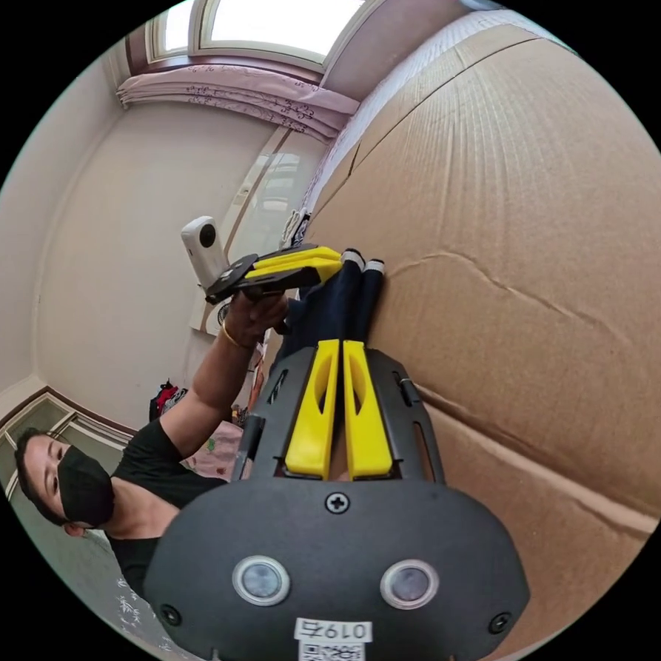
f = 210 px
Seen from the camera, the point at 166,337 lies at a depth of 1.89 meters.
Seen from the camera, the point at 265,249 lies at a depth of 2.02 meters.
Seen from the camera, the point at 493,420 lies at a depth of 0.10 meters.
Seen from the camera, the point at 495,492 lies at a depth of 0.07 meters.
